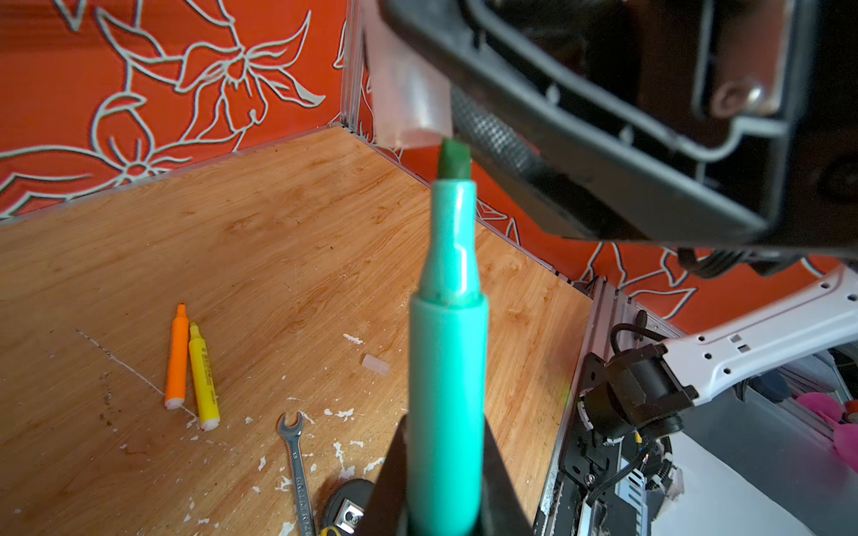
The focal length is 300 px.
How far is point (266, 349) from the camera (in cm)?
37.3
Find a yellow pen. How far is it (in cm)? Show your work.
Location: (201, 367)
Edges: (192, 322), (211, 429)
Size in pixels = √((211 − 192)² + (429 − 322)²) = 109 px
Real size ≈ 12.1 cm
Distance from the camera = focal length × real size ÷ size in pixels = 300 × 12.1 ÷ 109 = 33.3 cm
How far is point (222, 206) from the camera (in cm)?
49.1
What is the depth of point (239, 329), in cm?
37.8
